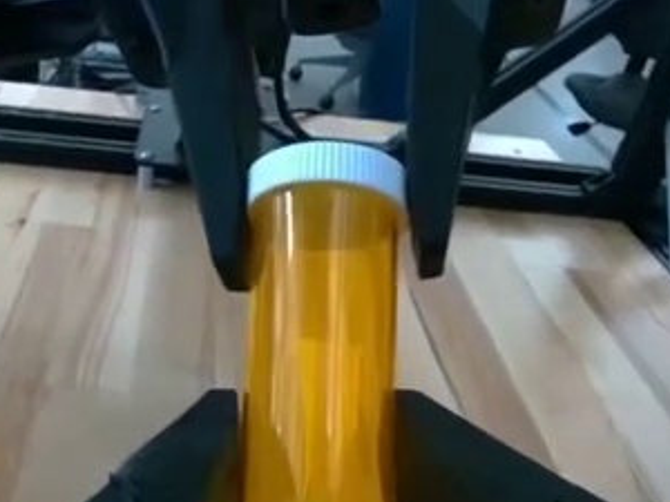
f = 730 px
1. How far away does pixel (528, 56) sit from the point where this was shot? Report lengths in cm. Digits only.
57.6
2. Give me the range from the camera to pixel (164, 413). Report lengths in cm. Digits only.
35.5
3. I want to know how far pixel (164, 413) is from pixel (121, 170). Report lengths in cm. Digits only.
27.8
4. Please give distance of pixel (65, 471) from pixel (85, 418). Report lengths in cm. Digits only.
3.5
5. depth check: pixel (85, 418) beyond pixel (121, 170)? Write 1 for yes and 0 for no.
0
6. Need to know if pixel (566, 59) is further from the camera than pixel (202, 429). Write 1 for yes and 0 for no.
1
7. please estimate depth for pixel (65, 471)
Report lengths in cm. Digits only.
31.0
